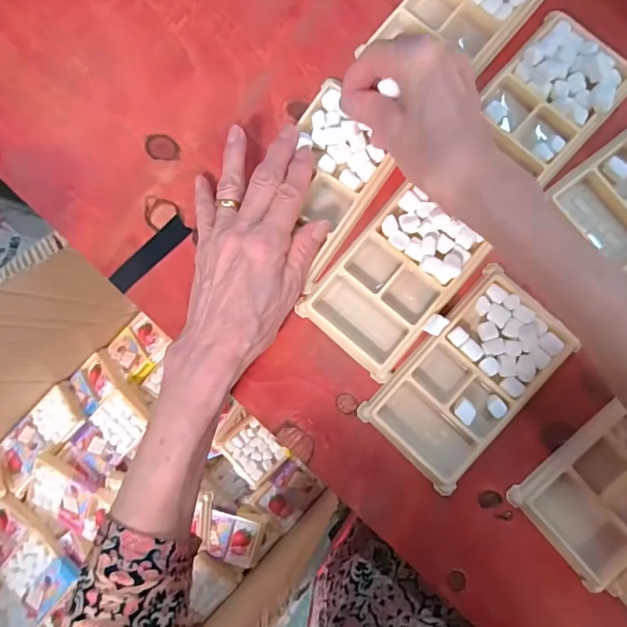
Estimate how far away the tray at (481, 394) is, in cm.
31.2
